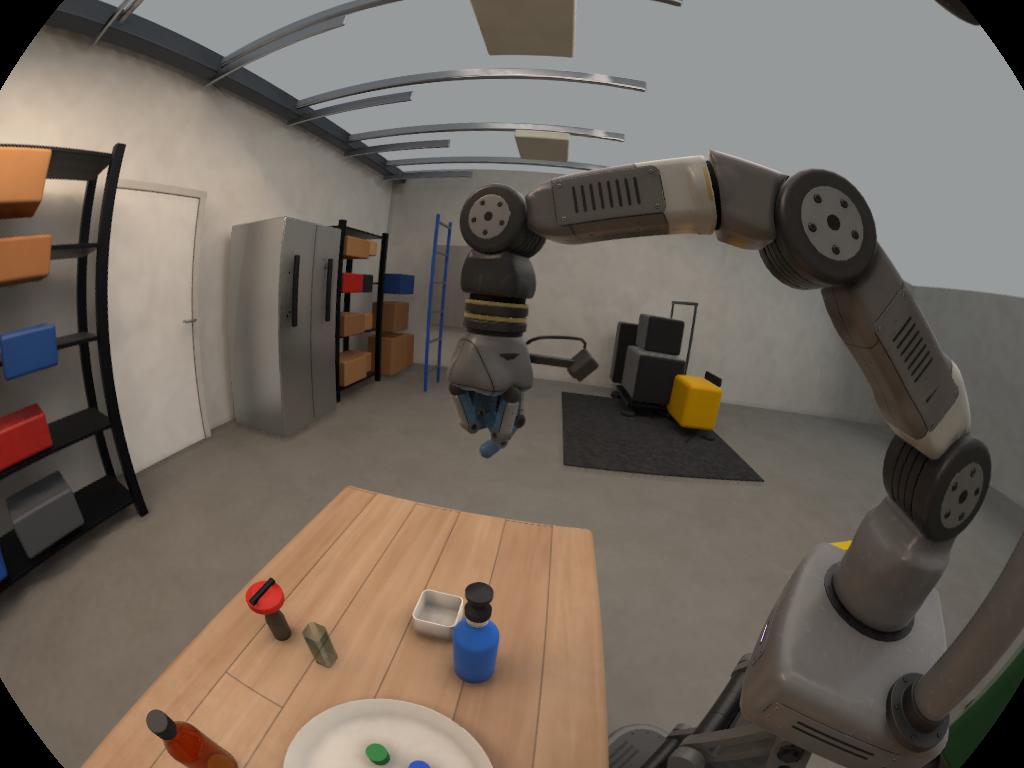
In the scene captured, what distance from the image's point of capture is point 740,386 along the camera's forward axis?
532.9cm

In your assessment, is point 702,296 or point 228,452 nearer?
point 228,452

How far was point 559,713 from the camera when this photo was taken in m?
0.363

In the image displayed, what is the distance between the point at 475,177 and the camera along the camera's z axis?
5.081 metres

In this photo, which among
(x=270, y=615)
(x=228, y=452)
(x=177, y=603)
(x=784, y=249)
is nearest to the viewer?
(x=784, y=249)

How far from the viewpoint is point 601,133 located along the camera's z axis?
10.135 feet

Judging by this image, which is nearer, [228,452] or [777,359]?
[228,452]

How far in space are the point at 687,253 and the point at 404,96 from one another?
4.605 meters

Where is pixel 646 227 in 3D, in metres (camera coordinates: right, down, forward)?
(0.104, -0.121, 0.243)

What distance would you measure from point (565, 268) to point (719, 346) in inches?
113.46

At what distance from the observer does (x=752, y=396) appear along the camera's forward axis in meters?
5.336

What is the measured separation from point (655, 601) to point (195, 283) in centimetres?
381.2

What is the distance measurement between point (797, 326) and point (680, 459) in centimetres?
437.7

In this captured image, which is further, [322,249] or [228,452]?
[322,249]

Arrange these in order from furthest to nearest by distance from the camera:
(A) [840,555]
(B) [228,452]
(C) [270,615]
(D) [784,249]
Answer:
1. (B) [228,452]
2. (C) [270,615]
3. (A) [840,555]
4. (D) [784,249]

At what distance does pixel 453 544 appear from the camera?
2.457 feet

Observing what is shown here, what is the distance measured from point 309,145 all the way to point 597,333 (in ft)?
15.957

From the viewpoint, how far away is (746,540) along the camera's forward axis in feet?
6.078

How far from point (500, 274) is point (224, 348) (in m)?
3.562

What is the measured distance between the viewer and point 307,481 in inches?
82.95

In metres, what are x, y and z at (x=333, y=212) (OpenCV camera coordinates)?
(-2.345, -2.253, 3.896)

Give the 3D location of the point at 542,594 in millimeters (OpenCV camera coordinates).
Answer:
(61, 419, 622)

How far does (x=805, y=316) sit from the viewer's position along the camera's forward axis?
4.842 m
